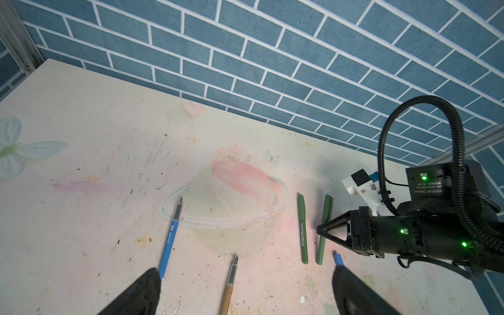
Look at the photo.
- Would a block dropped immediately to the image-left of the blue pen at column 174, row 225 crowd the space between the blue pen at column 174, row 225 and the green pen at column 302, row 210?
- no
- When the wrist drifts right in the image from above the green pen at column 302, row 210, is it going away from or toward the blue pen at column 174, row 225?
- away from
